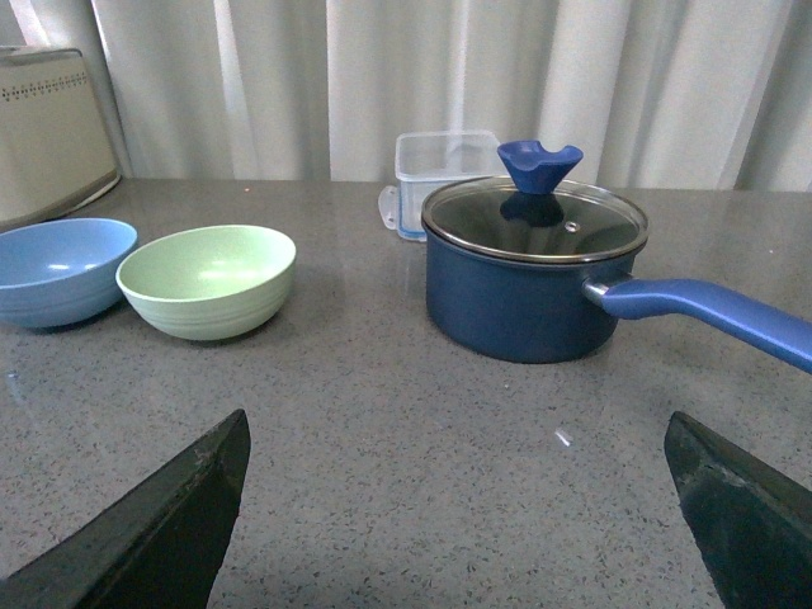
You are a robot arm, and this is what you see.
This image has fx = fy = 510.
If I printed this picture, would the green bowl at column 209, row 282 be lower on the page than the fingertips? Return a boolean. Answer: False
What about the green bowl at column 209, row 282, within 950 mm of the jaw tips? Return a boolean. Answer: True
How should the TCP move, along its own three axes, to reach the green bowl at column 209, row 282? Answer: Left 186 mm, down 135 mm and forward 329 mm
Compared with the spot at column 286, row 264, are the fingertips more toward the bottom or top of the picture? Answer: Bottom
